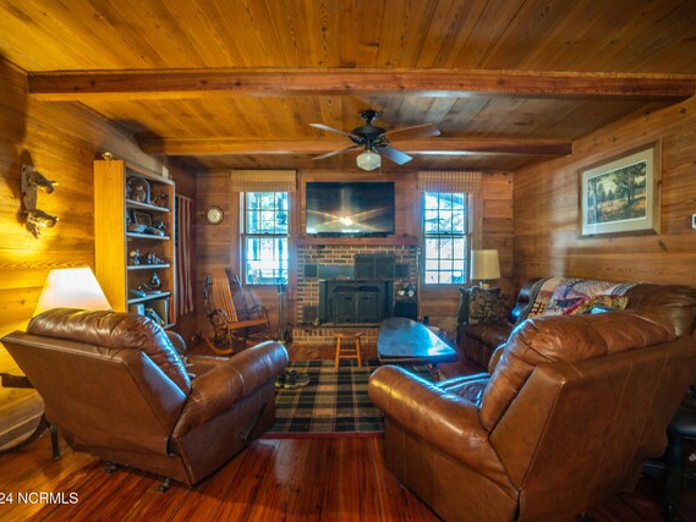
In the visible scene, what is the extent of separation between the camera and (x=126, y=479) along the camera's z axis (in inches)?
65.5

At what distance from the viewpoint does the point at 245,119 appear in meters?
2.85

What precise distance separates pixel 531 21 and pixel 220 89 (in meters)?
1.97

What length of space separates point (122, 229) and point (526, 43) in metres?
3.41

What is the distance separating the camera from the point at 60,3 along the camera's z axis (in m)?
1.56

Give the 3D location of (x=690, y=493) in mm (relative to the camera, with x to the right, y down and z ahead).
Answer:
(1762, 1194, 1433)

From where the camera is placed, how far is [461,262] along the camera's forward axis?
4.54 metres

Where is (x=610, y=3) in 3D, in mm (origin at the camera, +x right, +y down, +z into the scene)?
(1344, -1315, 1439)

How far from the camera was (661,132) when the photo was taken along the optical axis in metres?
2.31

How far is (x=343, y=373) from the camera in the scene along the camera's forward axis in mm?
3003

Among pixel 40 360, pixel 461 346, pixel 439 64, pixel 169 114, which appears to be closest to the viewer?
pixel 40 360

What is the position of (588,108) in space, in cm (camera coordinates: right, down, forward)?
(212, -134, 249)

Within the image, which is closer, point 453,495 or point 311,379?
point 453,495

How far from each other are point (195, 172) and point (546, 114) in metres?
4.49

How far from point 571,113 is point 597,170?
2.44 feet

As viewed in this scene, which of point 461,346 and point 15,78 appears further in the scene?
point 461,346

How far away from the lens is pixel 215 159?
401 centimetres

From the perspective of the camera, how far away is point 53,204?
7.85 feet

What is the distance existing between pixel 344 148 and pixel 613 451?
9.57 ft

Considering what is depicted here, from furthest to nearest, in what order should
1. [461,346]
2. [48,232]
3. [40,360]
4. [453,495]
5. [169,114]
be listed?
[461,346]
[169,114]
[48,232]
[40,360]
[453,495]

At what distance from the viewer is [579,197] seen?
314cm

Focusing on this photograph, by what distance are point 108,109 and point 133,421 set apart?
2719mm
